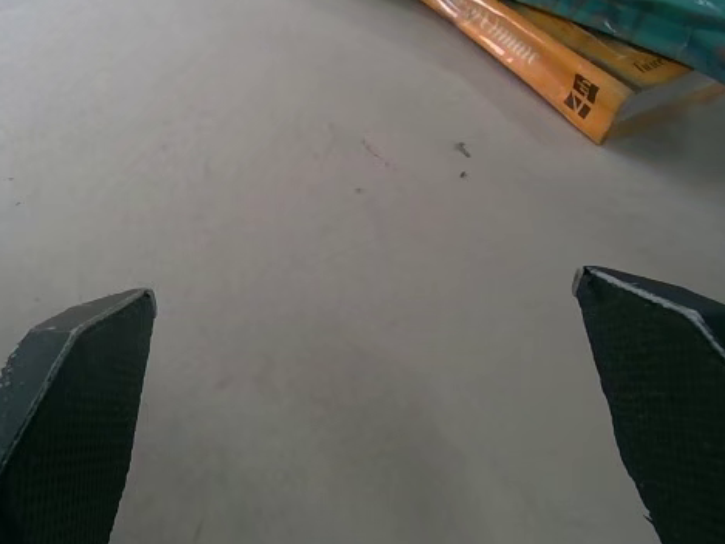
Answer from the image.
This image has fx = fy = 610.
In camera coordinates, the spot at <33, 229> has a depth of 18 cm.
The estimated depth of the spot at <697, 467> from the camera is 8 cm.
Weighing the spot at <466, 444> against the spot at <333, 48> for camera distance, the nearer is the spot at <466, 444>.
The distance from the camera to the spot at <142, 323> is 9 cm.
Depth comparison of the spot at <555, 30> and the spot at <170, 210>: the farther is the spot at <555, 30>.
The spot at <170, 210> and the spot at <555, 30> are 18 cm apart.
